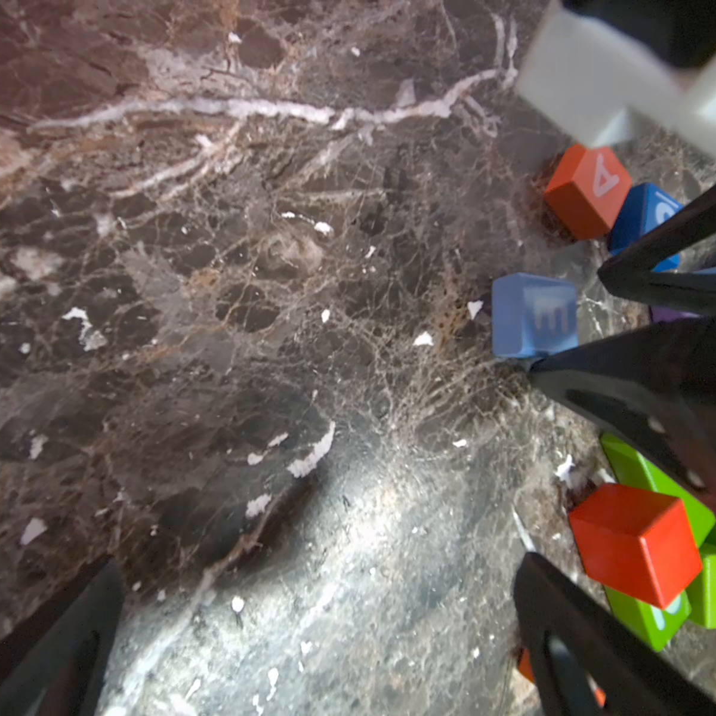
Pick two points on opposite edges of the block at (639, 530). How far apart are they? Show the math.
Real size ≈ 3.9 cm
Edges: (615, 589), (655, 492)
Size in pixels = √((655 - 615)² + (589 - 492)²) = 105 px
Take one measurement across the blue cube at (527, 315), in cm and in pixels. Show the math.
Real size ≈ 3.3 cm
Edges: (493, 316), (576, 315)
Size in pixels = √((576 - 493)² + (316 - 315)²) = 83 px
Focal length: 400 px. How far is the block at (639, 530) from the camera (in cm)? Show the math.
Depth = focal length · real size / size in pixels = 400 · 3.9 / 105 = 14.9 cm
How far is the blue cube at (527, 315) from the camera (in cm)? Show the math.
Depth = focal length · real size / size in pixels = 400 · 3.3 / 83 = 15.9 cm
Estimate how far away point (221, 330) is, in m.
0.124
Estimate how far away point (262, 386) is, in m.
0.128
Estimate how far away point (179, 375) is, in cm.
11.9
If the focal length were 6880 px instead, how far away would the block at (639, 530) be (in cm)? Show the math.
Depth = focal length · real size / size in pixels = 6880 · 3.9 / 105 = 255.5 cm
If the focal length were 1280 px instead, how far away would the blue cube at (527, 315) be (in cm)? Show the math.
Depth = focal length · real size / size in pixels = 1280 · 3.3 / 83 = 50.9 cm
